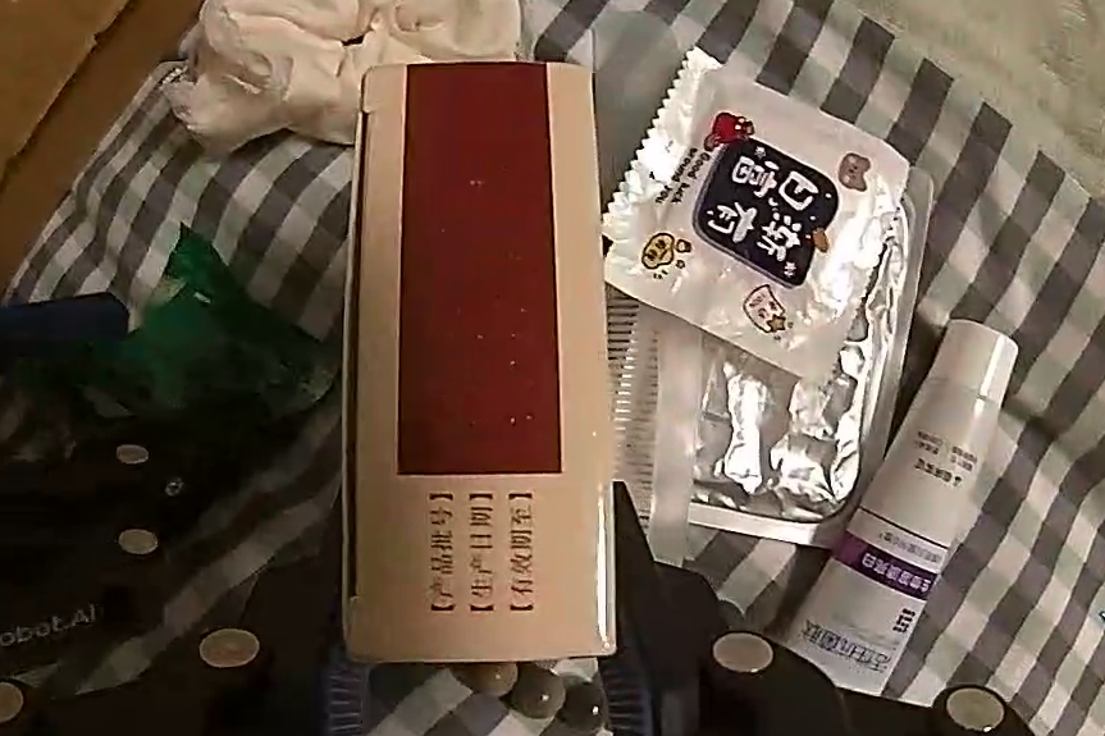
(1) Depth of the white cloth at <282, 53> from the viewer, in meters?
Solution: About 0.190 m.
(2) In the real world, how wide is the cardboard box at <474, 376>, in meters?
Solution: About 0.030 m.
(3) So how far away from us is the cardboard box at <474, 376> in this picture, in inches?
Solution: About 3.6 in.
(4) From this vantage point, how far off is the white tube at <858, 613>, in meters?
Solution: About 0.138 m.
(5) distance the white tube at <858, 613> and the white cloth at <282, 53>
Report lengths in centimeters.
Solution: About 18.6 cm.
